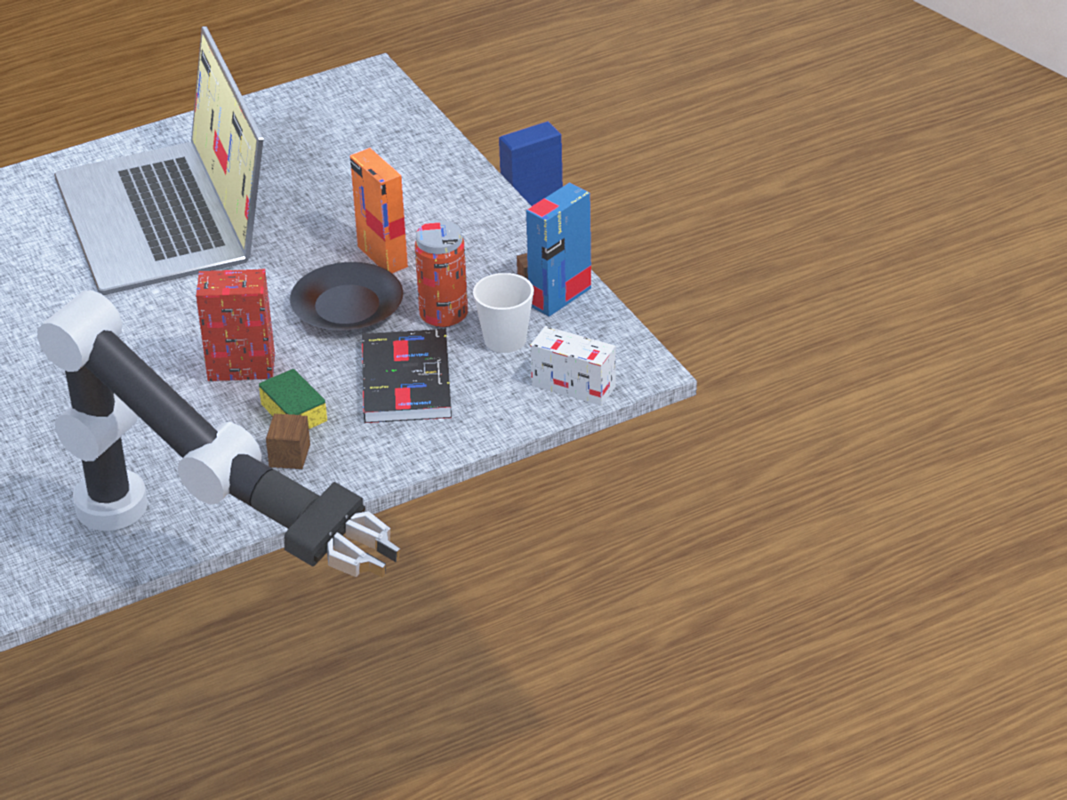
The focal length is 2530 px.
Of the two, the sponge at (x=292, y=397) and the point at (x=252, y=81), the one nearest the camera is the sponge at (x=292, y=397).
Measured from the camera, the point at (x=251, y=288) is 359 centimeters away.
From where the picture was taken, the block at (x=288, y=441) is about 349 centimeters away.
The depth of the cup at (x=503, y=310) is 365 centimeters.
Measured point to point, the sponge at (x=292, y=397) and the box at (x=379, y=211) are 37 centimeters apart.
The distance from the cup at (x=503, y=310) to the block at (x=288, y=441) is 38 centimeters.
Along the camera's viewing axis, the box at (x=379, y=211) is 380 centimeters out.
